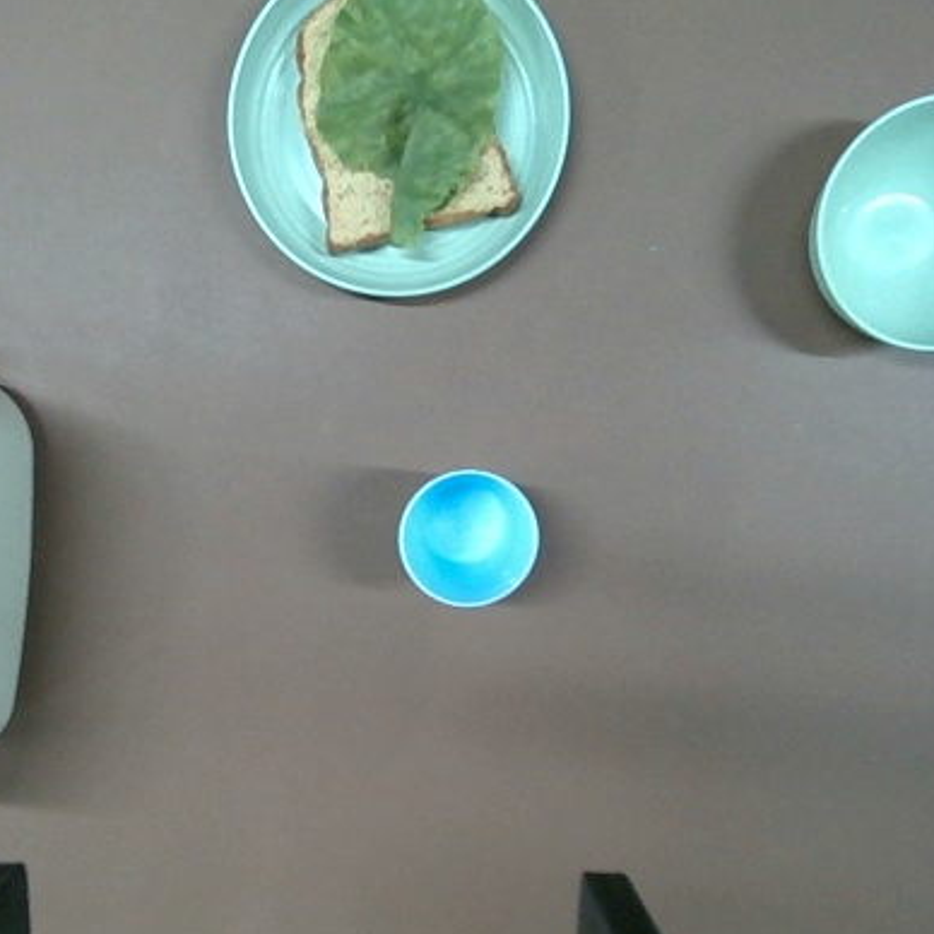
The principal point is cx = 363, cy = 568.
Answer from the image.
Relative to the camera, what is the 3D location of the bright sky blue cup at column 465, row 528? Give three values in centimetres along the axes x right, y down, z forward.
(6.5, -2.6, 59.7)
